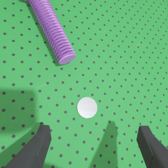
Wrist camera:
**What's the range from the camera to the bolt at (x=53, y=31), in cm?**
13.7 centimeters

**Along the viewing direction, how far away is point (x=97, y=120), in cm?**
14.9 centimeters

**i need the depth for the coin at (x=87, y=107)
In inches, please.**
5.8 inches

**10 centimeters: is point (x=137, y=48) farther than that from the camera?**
yes

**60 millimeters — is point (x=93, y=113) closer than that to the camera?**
no

